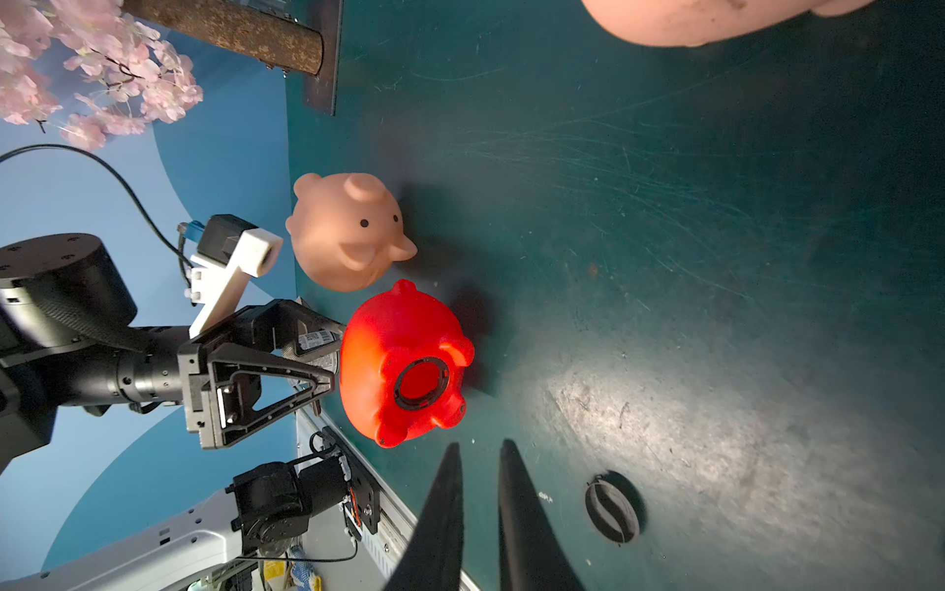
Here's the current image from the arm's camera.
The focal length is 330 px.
- teleop check: sideways distance from claw to the red piggy bank?
- 4.8 cm to the left
- Find the depth of the red piggy bank.
- around 23.7 cm
